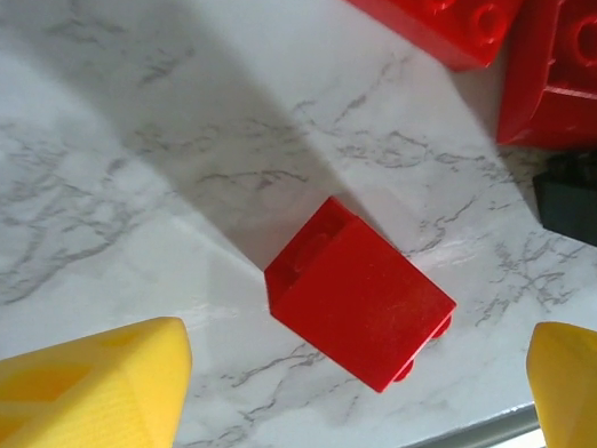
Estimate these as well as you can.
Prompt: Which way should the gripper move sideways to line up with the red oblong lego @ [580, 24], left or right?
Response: right

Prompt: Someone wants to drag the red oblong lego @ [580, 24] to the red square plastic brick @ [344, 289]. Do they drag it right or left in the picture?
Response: left

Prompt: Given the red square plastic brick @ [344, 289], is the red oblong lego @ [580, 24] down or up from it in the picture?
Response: up

